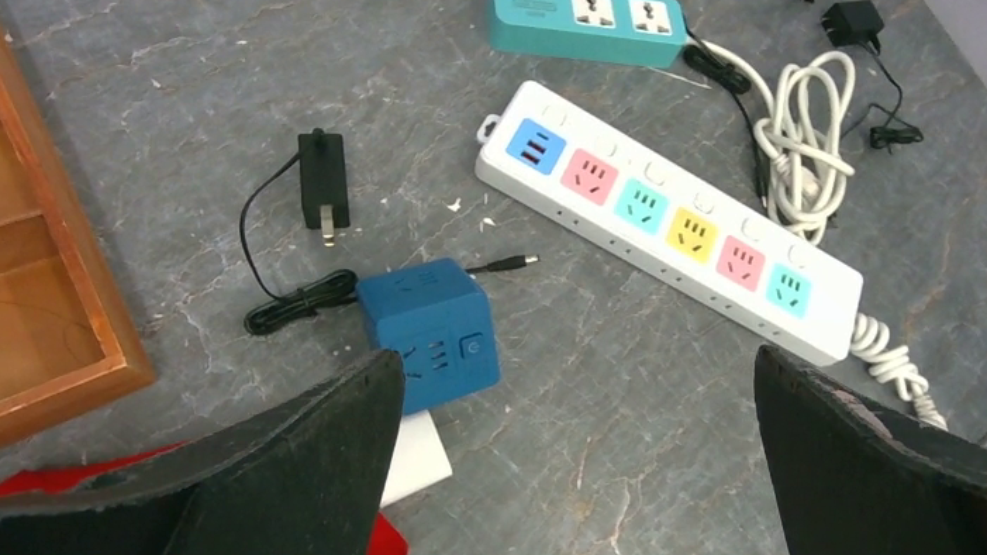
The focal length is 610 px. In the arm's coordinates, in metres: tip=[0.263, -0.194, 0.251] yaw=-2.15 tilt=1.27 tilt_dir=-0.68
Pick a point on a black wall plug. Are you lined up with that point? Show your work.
Black wall plug: pixel (321, 181)
Where the gripper would land if lowered vertically: (461, 459)
Error right in the picture: about -0.096 m
Error up in the picture: about 0.152 m
Picture right, in the arm's axes = (cos(yaw), sin(yaw)) = (cos(-2.15), sin(-2.15)) = (-0.547, -0.837)
Picture up, in the arm's axes = (-sin(yaw), cos(yaw)) = (0.837, -0.547)
Move = error right * picture right + error up * picture up = -0.096 * (-0.547, -0.837) + 0.152 * (0.837, -0.547) = (0.180, -0.003) m
New position = tip + move = (0.263, -0.194) + (0.180, -0.003) = (0.443, -0.197) m
Length of the move = sqrt(0.180^2 + (-0.003)^2) = 0.180 m
Lined up (within 0.02 m)? 0.180 >= 0.02, so no
